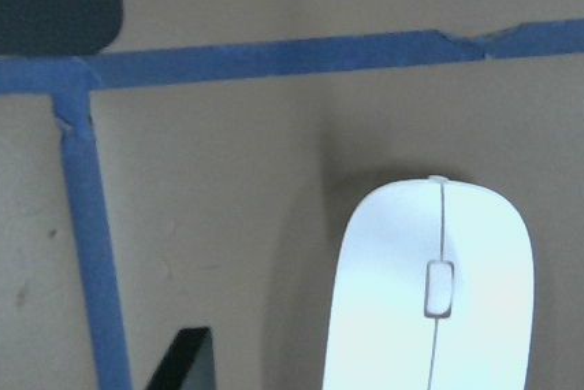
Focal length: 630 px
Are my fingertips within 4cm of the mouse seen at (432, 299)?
Yes
